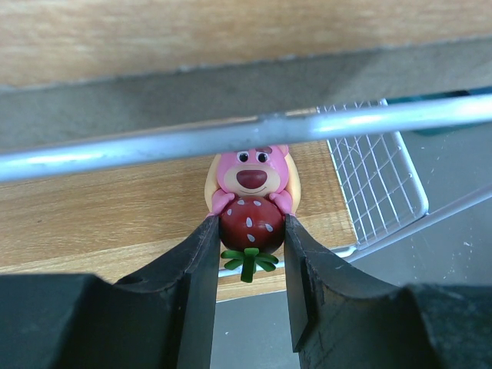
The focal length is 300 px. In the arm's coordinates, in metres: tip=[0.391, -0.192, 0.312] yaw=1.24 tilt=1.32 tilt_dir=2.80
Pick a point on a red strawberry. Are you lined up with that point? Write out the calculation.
Red strawberry: pixel (251, 221)
Where the gripper would land if it went straight down: (251, 223)
Error right in the image ~ 0.000 m
Error up in the image ~ -0.003 m
Image right, in the arm's axes = (cos(yaw), sin(yaw)) = (cos(1.24), sin(1.24)) = (0.325, 0.946)
Image up, in the arm's axes = (-sin(yaw), cos(yaw)) = (-0.946, 0.325)
Move = error right * image right + error up * image up = 0.000 * (0.325, 0.946) + (-0.003) * (-0.946, 0.325) = (0.003, -0.001) m
Goal = tip + move = (0.391, -0.192) + (0.003, -0.001) = (0.394, -0.193) m
Distance to move = sqrt(0.003**2 + (-0.001)**2) = 0.003 m
Lined up (within 0.02 m)? 0.003 < 0.02, so yes
